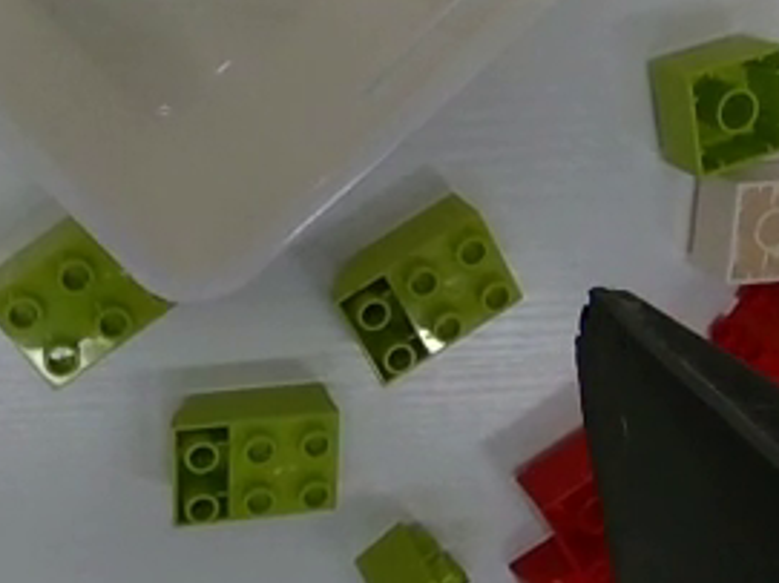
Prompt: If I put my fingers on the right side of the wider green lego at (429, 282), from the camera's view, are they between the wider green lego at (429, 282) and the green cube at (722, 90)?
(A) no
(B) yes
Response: B

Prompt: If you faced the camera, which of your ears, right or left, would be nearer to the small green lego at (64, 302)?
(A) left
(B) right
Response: B

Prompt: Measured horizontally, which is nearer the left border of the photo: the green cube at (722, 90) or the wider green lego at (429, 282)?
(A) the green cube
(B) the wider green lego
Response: B

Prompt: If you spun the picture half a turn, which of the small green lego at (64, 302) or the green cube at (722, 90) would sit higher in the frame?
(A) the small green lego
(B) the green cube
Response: A

